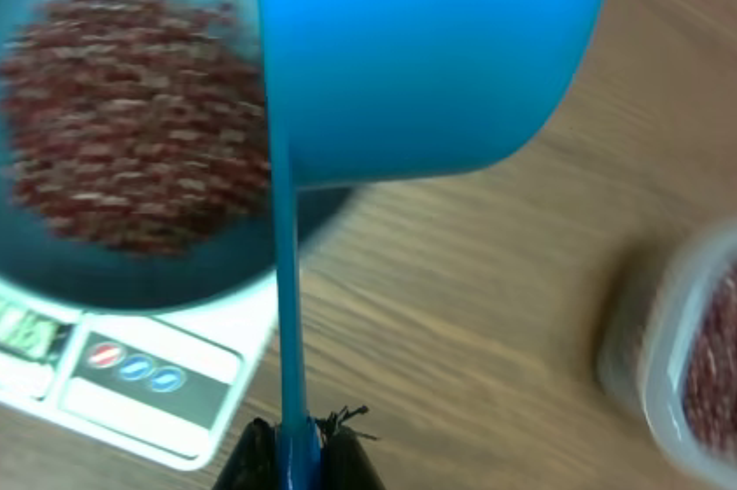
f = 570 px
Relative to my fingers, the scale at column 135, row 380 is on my left.
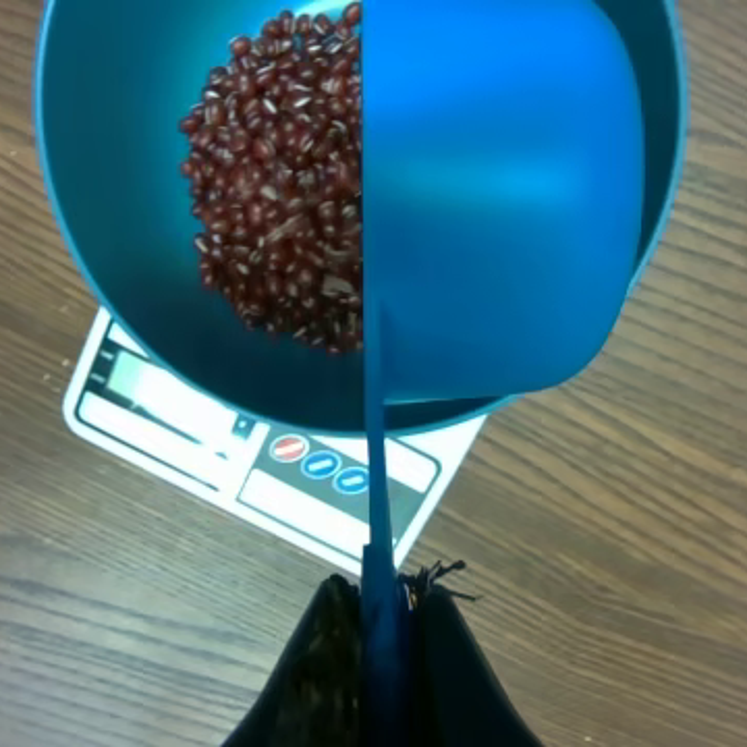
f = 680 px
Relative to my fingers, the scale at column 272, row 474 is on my left.
